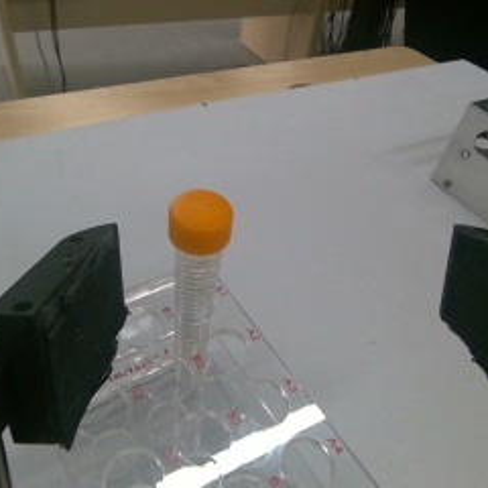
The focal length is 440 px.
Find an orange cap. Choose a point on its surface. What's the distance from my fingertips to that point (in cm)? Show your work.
Where the fingertips would meet: at (276, 251), depth ≈ 11.2 cm
Orange cap: at (200, 208), depth ≈ 14.1 cm
Forward = object depth - fingertip depth = 14.1 - 11.2 = 2.9 cm
Right of the fingertips ≈ -2.2 cm
Down from the fingertips ≈ -1.3 cm
Straight-line distance = √(forward² + right² + down²) = √(2.9² + (-2.2)² + (-1.3)²) = 3.9 cm
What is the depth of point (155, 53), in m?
2.092
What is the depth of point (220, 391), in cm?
15.3
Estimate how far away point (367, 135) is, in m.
0.427
